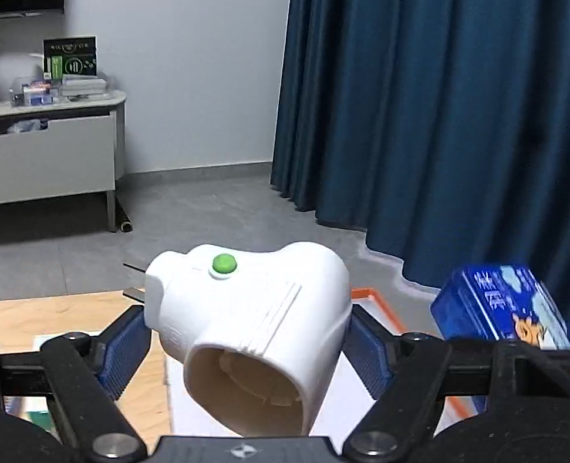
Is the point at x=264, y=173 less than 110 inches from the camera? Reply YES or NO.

YES

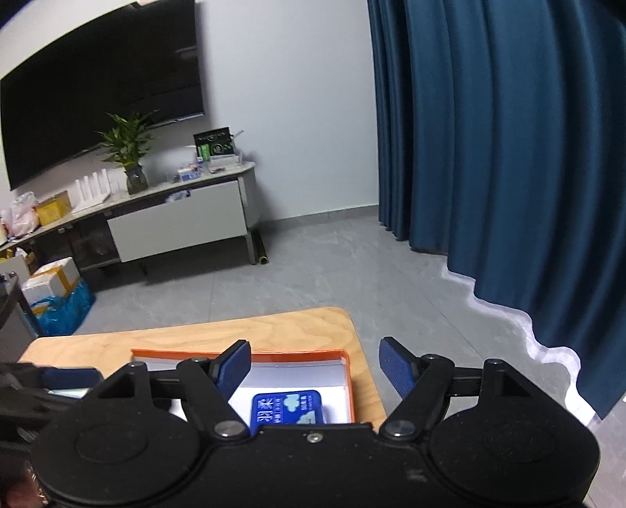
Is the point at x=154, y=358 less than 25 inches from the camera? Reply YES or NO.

YES

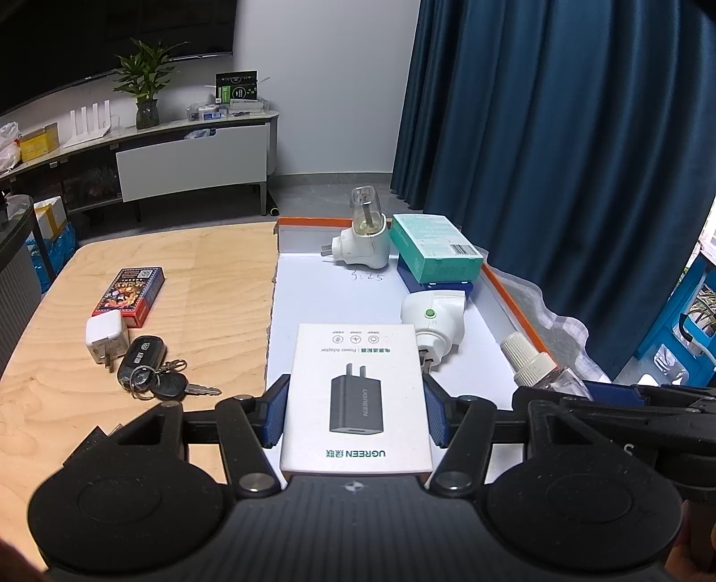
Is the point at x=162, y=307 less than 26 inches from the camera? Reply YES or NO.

YES

